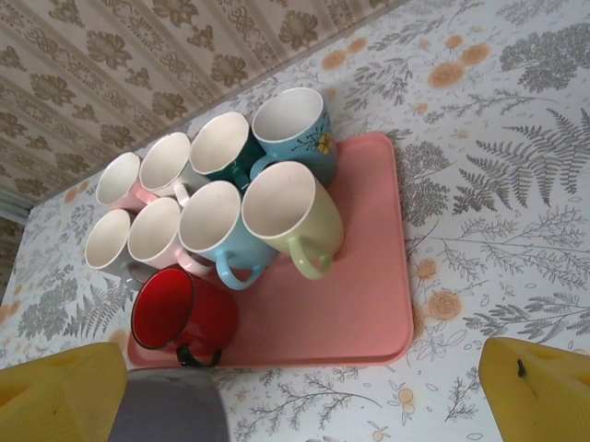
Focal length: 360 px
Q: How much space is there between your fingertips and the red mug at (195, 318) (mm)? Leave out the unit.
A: 295
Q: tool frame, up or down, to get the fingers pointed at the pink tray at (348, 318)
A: down
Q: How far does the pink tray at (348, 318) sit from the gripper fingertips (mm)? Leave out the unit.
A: 287
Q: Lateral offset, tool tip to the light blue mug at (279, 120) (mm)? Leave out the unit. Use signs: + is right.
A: -19
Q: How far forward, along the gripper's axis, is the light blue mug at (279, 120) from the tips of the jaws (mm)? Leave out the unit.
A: 353
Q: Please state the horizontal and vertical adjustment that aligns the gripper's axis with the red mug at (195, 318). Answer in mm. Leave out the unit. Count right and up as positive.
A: -102, -170
